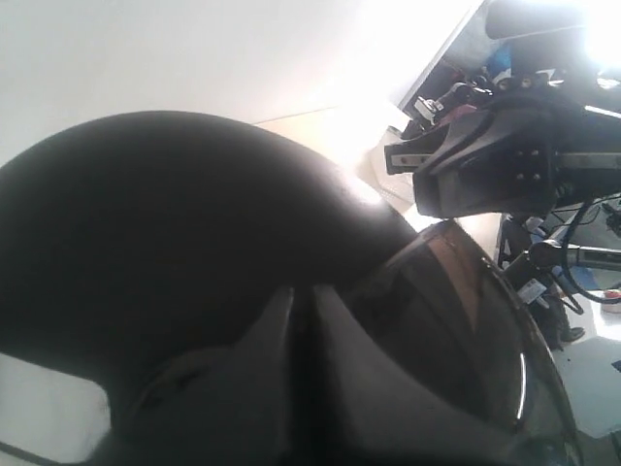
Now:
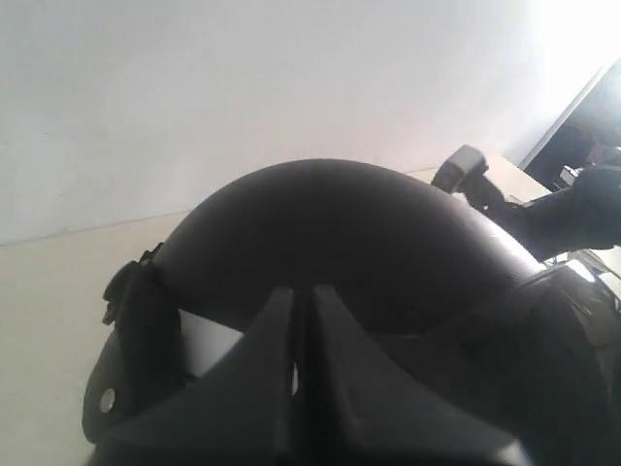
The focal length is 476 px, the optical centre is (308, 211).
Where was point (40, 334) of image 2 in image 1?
out of view
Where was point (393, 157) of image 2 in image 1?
[274, 102]
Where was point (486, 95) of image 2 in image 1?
[365, 36]
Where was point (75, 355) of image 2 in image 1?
out of view
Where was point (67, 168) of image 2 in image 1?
out of view
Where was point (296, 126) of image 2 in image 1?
[160, 68]
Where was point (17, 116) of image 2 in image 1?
out of view
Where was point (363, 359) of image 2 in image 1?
on the gripper
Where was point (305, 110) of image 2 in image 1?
[168, 48]
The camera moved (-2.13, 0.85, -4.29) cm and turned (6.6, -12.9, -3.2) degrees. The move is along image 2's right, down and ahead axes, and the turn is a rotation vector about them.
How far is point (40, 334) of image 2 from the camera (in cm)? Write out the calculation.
In image 1: out of view, so can't triangulate
Depth by eye ≈ 51.7 cm
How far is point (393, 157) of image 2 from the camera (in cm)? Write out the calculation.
In image 1: (274, 102)
Lens distortion: small
With the camera's turn undone = (274, 102) rotated by (-6.6, 12.9, 3.2) degrees = (386, 159)
Shift in x = 386 - 393 = -7 px, too small to triangulate
Depth by eye ≈ 105.4 cm
